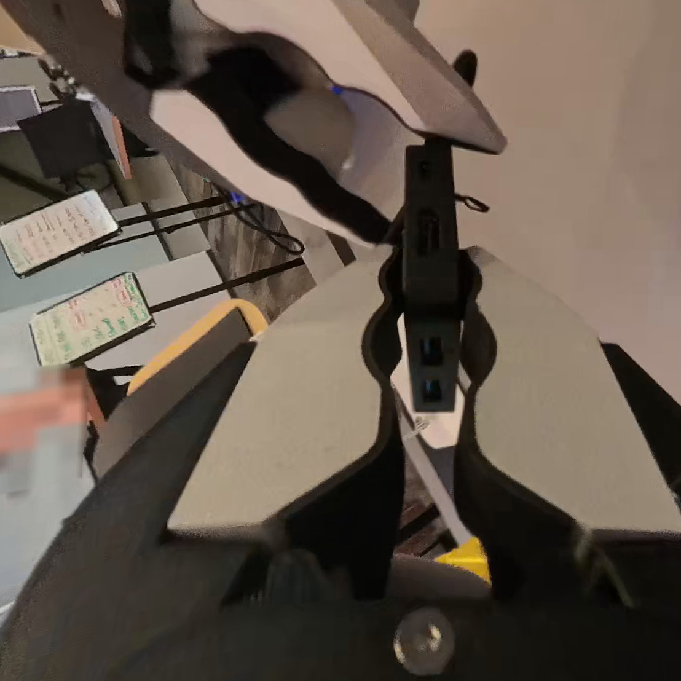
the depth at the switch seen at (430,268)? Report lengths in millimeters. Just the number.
108
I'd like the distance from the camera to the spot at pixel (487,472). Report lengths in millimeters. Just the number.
69
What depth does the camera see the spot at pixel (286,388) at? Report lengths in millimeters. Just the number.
88
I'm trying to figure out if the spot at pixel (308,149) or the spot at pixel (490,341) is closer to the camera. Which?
spot at pixel (490,341)
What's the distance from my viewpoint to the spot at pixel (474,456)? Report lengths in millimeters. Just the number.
71
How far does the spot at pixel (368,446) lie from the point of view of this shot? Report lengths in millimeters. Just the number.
75
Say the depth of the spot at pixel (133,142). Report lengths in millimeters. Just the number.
2979
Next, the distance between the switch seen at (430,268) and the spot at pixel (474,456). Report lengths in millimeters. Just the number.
50
